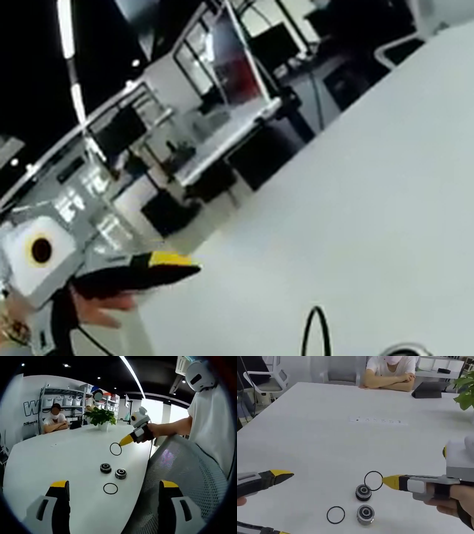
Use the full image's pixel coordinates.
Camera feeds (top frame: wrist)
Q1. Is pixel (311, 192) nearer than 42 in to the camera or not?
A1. yes

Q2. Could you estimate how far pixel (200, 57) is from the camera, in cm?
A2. 526.5 cm

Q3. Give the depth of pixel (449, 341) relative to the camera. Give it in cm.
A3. 17.7 cm

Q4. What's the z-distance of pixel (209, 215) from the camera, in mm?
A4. 3601 mm

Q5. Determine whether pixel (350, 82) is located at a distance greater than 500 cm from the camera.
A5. no

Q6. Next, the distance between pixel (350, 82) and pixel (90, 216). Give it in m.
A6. 4.237 m

